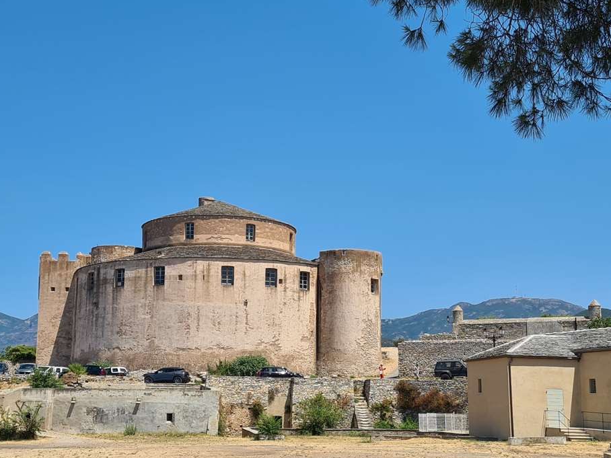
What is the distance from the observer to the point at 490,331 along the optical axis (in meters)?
63.5

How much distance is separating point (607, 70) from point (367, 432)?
92.9 feet

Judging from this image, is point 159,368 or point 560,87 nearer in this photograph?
point 560,87

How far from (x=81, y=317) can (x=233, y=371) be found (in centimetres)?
1269

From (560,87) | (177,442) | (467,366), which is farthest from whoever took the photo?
(467,366)

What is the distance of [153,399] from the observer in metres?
39.2

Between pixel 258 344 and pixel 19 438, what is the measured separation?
2581cm

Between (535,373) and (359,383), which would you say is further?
(359,383)

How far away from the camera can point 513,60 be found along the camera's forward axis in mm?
14108

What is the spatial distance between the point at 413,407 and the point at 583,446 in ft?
52.7

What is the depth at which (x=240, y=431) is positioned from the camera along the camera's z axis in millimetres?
43488

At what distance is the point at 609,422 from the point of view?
3571 centimetres

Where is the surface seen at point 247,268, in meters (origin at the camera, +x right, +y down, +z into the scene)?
(-3.64, 2.48, 56.88)

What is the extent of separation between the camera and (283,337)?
56.8 m

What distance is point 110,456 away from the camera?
25.1m

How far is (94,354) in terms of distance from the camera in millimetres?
57335

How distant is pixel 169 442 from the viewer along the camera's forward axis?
110 feet

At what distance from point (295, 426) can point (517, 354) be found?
12.6m

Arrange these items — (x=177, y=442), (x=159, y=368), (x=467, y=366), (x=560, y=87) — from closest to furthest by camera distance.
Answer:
(x=560, y=87) → (x=177, y=442) → (x=467, y=366) → (x=159, y=368)

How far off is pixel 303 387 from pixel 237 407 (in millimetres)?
3521

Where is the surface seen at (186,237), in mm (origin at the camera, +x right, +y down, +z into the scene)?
(-7949, 586, 60484)

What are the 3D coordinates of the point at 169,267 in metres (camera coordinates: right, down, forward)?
(-8.45, 2.39, 56.62)

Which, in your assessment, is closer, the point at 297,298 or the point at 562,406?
the point at 562,406
